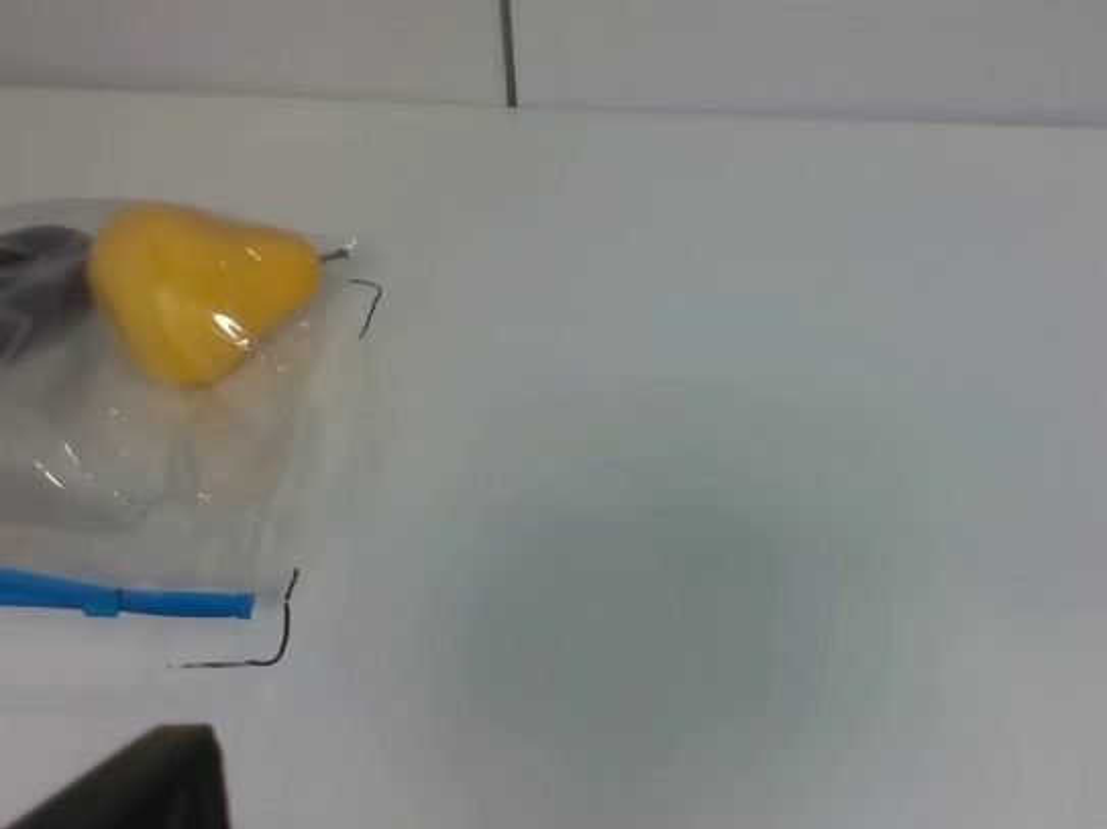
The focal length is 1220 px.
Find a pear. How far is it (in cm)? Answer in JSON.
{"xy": [192, 284], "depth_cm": 51.3}
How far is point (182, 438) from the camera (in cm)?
52.4
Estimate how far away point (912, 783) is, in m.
0.411
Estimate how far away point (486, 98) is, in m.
0.710
